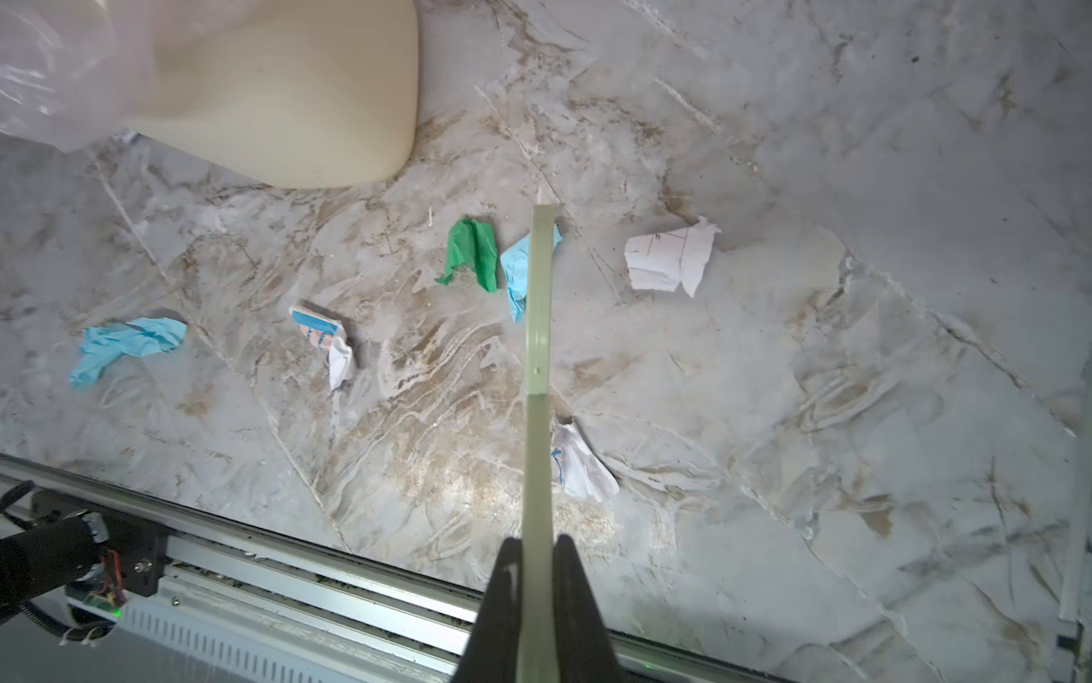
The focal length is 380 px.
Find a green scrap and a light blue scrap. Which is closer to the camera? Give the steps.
Green scrap: pixel (472, 247), depth ~ 32.8 cm
Light blue scrap: pixel (145, 335), depth ~ 41.7 cm
Comparison: 32.8 < 41.7
Closer: green scrap
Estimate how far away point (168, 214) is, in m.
0.429
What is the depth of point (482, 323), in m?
0.344
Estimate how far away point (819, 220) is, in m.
0.287
